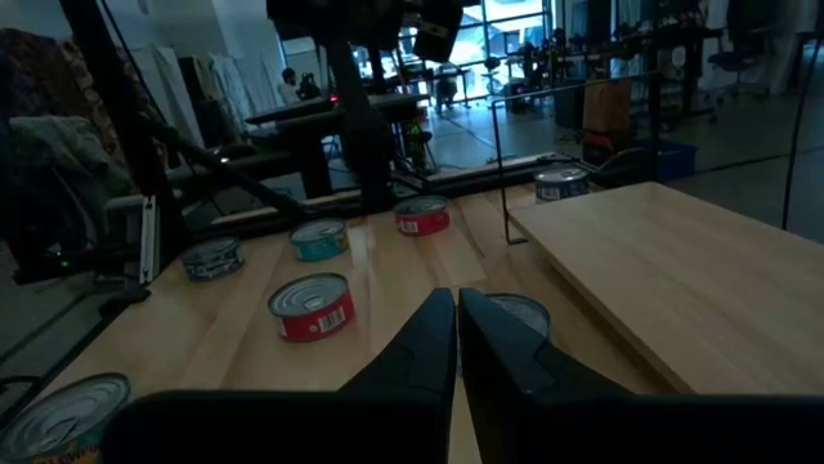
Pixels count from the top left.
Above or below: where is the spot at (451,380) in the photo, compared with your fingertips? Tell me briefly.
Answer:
In the photo, the spot at (451,380) is below the fingertips.
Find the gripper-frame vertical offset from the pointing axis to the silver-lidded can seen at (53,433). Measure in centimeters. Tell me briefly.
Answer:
Nudge it 18.9 cm down.
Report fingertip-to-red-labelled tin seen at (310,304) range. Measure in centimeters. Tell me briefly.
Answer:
33.4 cm.
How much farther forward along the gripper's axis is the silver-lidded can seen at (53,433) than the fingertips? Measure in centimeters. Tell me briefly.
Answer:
About 13.9 cm along the axis.
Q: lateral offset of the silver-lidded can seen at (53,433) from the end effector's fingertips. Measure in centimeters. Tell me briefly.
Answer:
27.8 cm to the left or so.
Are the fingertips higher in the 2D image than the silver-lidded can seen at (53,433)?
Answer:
Yes.
